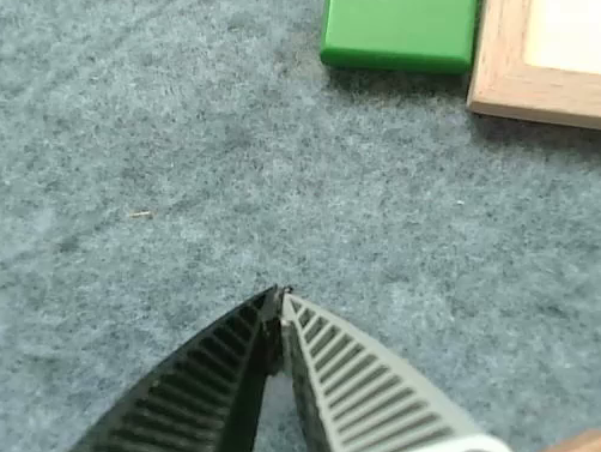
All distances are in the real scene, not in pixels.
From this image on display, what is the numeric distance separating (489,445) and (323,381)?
3.0cm

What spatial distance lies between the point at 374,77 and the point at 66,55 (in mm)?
81

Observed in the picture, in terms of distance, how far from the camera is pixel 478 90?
0.396 feet

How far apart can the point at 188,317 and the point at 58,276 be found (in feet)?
0.115

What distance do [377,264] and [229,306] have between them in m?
0.038

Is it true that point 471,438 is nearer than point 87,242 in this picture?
Yes

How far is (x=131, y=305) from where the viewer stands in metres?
0.138

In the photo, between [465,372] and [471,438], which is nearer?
[471,438]

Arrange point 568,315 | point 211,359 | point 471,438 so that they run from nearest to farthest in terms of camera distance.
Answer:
point 471,438 < point 211,359 < point 568,315

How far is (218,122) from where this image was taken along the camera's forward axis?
0.452ft

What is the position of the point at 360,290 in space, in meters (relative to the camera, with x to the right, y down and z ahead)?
(0.015, 0.016, 0.130)

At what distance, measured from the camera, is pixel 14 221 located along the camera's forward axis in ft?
0.463

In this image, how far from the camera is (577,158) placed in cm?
12.6

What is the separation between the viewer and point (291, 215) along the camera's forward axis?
0.439 feet

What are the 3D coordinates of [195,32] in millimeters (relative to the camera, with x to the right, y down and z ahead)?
(-27, -50, 140)

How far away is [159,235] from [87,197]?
0.021m

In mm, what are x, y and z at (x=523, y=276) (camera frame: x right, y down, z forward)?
(52, 12, 126)

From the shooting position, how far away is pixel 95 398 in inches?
5.43

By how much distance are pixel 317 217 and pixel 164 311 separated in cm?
4.5

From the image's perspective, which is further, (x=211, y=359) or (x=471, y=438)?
(x=211, y=359)

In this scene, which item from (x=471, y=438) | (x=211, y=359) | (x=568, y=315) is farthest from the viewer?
(x=568, y=315)

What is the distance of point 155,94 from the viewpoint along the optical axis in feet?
0.460

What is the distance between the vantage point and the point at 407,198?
0.131 metres
